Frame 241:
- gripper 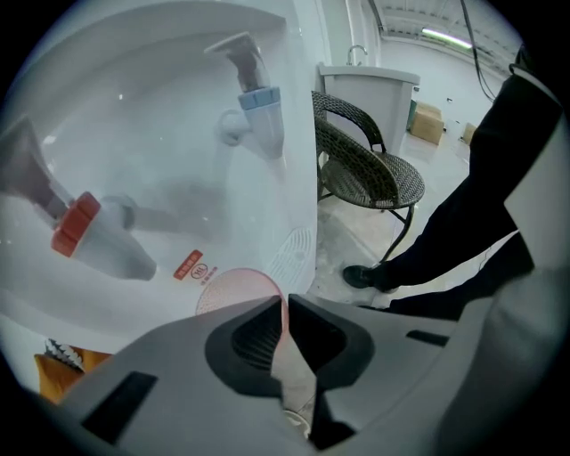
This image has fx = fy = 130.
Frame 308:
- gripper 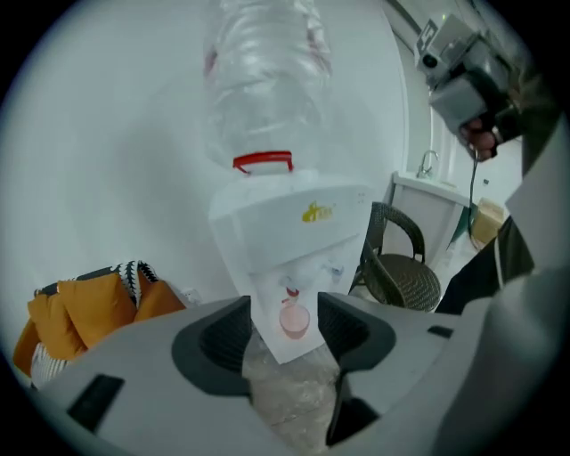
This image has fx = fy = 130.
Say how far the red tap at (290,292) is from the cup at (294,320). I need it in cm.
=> The estimated distance from the cup at (294,320) to the red tap at (290,292) is 13.0 cm.
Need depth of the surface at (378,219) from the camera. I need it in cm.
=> The surface at (378,219) lies at roughly 65.4 cm from the camera.
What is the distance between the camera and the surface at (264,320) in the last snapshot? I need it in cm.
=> Seen from the camera, the surface at (264,320) in the last snapshot lies at a depth of 28.3 cm.
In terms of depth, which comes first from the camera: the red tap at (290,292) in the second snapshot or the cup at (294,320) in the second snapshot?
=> For the red tap at (290,292) in the second snapshot versus the cup at (294,320) in the second snapshot, closer to the camera is the red tap.
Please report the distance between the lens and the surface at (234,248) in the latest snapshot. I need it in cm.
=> The z-distance from the camera to the surface at (234,248) in the latest snapshot is 17.2 cm.
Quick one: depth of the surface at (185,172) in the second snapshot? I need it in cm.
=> From the lens, the surface at (185,172) in the second snapshot is about 35.2 cm away.
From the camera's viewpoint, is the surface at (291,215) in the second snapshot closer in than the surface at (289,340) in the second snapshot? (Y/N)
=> Y
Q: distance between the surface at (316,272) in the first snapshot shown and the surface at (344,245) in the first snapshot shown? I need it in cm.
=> A straight line from the surface at (316,272) in the first snapshot shown to the surface at (344,245) in the first snapshot shown would be 22.6 cm long.
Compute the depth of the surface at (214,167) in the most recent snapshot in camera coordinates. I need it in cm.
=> The range from the camera to the surface at (214,167) in the most recent snapshot is 38.5 cm.
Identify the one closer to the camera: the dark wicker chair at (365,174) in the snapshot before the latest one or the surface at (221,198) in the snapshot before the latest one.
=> Between the surface at (221,198) in the snapshot before the latest one and the dark wicker chair at (365,174) in the snapshot before the latest one, the nearer to the camera turns out to be the surface at (221,198) in the snapshot before the latest one.
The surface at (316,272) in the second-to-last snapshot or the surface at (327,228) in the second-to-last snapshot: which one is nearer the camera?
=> Comparing the surface at (316,272) in the second-to-last snapshot with the surface at (327,228) in the second-to-last snapshot, the nearer to the camera is the surface at (316,272) in the second-to-last snapshot.
